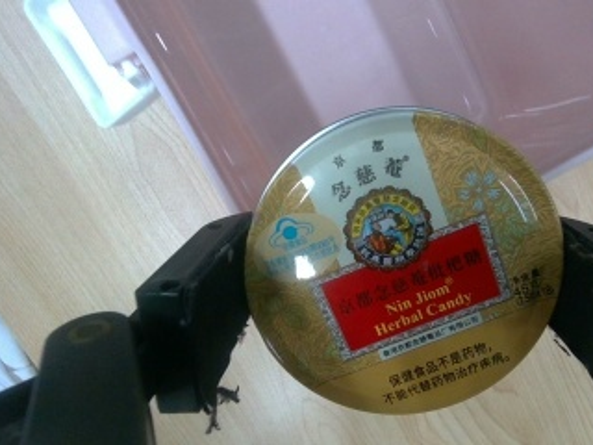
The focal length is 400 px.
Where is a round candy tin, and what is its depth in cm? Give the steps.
Position in the image: (404, 258)
Edges: (247, 260), (562, 260)
Apparent size = 562 − 247 = 315 px
Physical size ≈ 6.5 cm
Depth = focal length × physical size / apparent size = 400 × 6.5 / 315 = 8.3 cm
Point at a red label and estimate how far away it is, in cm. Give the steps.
Position in the image: (386, 301)
Edges: (338, 320), (489, 260)
Apparent size = √((489 − 338)² + (320 − 260)²) = 162 px
Physical size ≈ 3.3 cm
Depth = focal length × physical size / apparent size = 400 × 3.3 / 162 = 8.1 cm
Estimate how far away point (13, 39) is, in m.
0.22
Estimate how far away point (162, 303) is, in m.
0.07
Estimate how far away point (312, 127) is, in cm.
24.2
